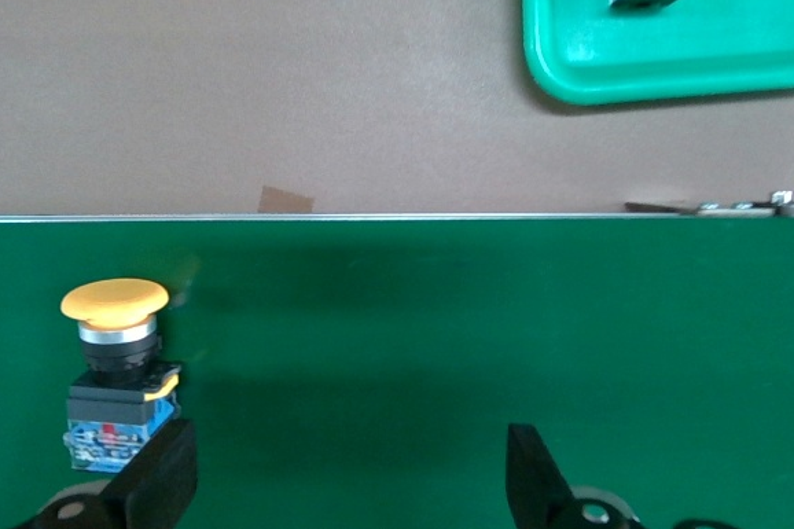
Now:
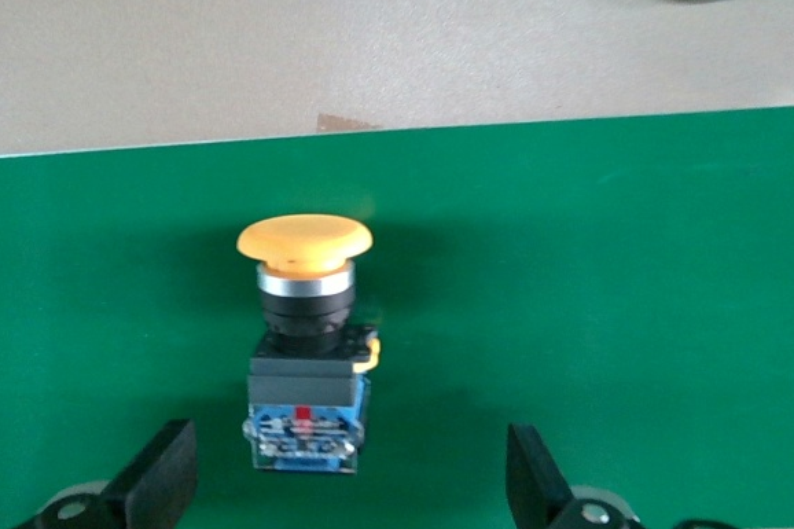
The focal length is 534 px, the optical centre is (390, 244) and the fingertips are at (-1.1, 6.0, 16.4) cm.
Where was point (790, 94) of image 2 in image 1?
[641, 190]
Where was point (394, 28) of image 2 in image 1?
[326, 122]
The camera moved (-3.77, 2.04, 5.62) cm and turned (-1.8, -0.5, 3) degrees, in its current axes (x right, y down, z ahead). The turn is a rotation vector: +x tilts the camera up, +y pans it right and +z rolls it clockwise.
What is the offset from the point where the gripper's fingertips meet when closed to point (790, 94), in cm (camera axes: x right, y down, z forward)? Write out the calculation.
In image 1: (641, 190)
Lens distortion: small
Corrected for the turn = (641, 190) rotated by (1.8, 0.5, -3) degrees = (644, 159)
Disparity in x = 644 - 790 = -146 px
Pixels from centre = 644 - 390 = 254 px
Depth = (focal length · move right - pixels from centre · move ahead) / disparity = (534 · (-3.77) - 254 · 5.62) / (-146) = (-2013.18 - 1427.48) / (-146) = -3440.66 / (-146) = 23.6 cm
Right of the camera ≈ 17.9 cm
Down from the camera ≈ -6.7 cm
From the fingertips = (right, down, depth) - fingertips = (17.9, -6.7, 23.6) - (-1.1, 6.0, 16.4) = (19.0, -12.7, 7.2) cm
Between the fingers? no
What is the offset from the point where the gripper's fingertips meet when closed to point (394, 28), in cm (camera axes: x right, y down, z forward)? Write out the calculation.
In image 1: (326, 122)
Lens distortion: small
Corrected for the turn = (326, 122) rotated by (1.8, 0.5, -3) degrees = (323, 108)
Disparity in y = 108 - 28 = 80 px
Pixels from centre = 108 - 244 = -136 px
Depth = (focal length · move down - pixels from centre · move ahead) / disparity = (534 · 2.04 - (-136) · 5.62) / 80 = (1089.36 - (-764.32)) / 80 = 1853.68 / 80 = 23.2 cm
Right of the camera = (x - centre x) · depth / focal length = (394 - 390) · 23.2 / 534 = 0.2 cm
Down from the camera = (y - centre y) · depth / focal length = (28 - 244) · 23.2 / 534 = -9.4 cm
From the fingertips = (right, down, depth) - fingertips = (0.2, -9.4, 23.2) - (-1.1, 6.0, 16.4) = (1.3, -15.4, 6.8) cm
Between the fingers? no
